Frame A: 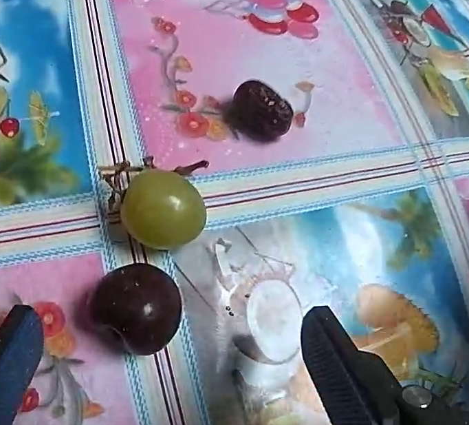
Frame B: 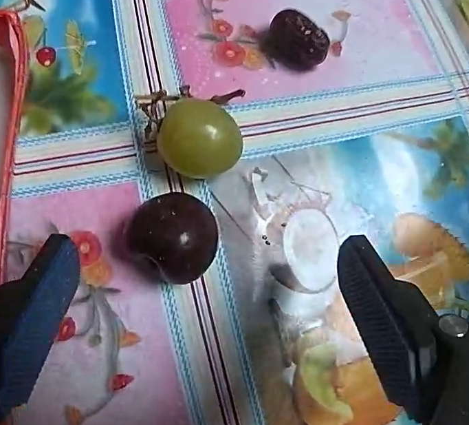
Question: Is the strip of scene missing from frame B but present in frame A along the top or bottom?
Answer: top

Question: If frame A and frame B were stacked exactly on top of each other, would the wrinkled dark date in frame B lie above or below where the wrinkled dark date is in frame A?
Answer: above

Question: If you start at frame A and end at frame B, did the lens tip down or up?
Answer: down

